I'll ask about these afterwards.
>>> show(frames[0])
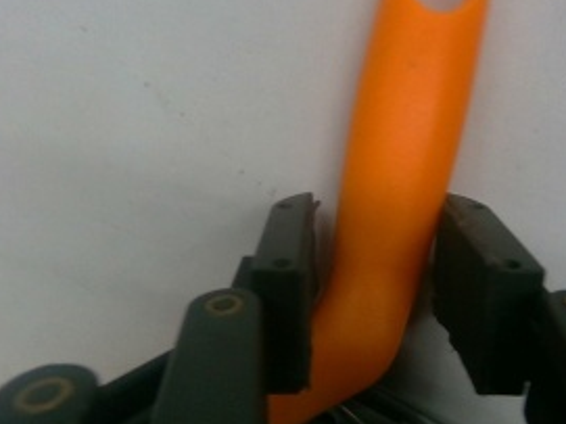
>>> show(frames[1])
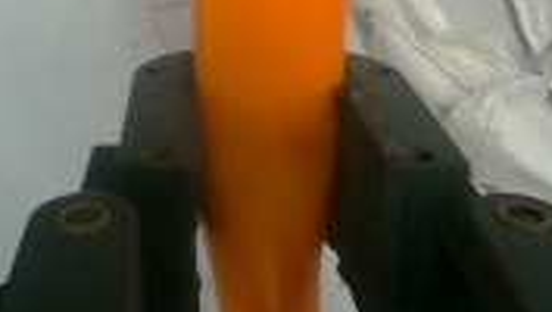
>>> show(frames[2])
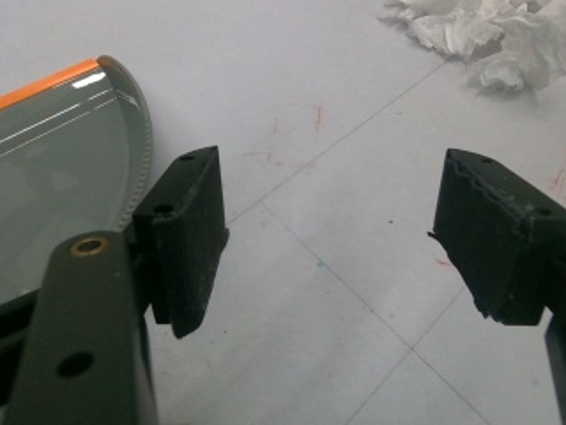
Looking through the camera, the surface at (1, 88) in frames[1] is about 8.6in away.
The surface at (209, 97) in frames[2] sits 8.6in from the camera.
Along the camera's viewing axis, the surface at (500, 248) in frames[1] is 2.8in out.
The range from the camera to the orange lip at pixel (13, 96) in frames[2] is 8.4in.
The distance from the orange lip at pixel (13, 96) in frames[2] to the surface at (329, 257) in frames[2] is 7.4in.
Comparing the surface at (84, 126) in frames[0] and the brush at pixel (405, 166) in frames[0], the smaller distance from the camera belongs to the brush at pixel (405, 166) in frames[0].
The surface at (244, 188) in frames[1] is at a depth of 3.8in.
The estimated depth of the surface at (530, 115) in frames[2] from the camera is 8.2in.
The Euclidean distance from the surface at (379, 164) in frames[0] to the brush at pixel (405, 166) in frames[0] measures 0.2in.
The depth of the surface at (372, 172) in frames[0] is 3.8in.
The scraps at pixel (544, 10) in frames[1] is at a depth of 8.0in.
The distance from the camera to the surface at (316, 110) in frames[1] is 3.7in.
